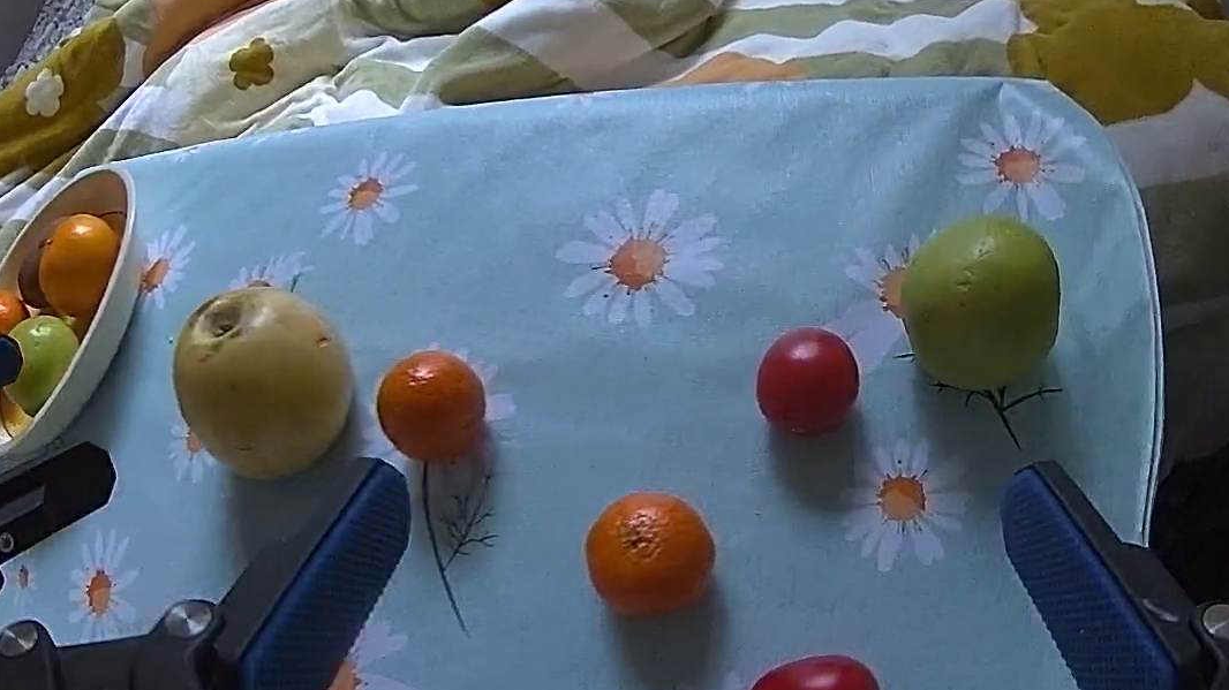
Between the green apple at column 977, row 295 and the red tomato at column 811, row 373, the tinier object in reality is the red tomato.
To get to the spot where the red tomato at column 811, row 373 is, the green apple at column 977, row 295 should go, by the camera's axes, 4cm to the left, 2cm down and 2cm forward.
